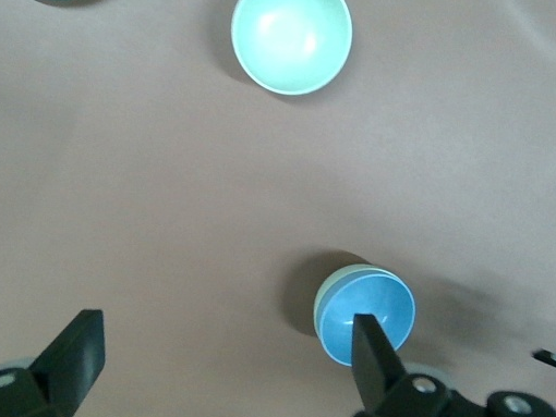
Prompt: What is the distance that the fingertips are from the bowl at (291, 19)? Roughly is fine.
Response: 17 in

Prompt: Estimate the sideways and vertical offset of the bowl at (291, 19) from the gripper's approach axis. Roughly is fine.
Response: 2 in right; 9 in up

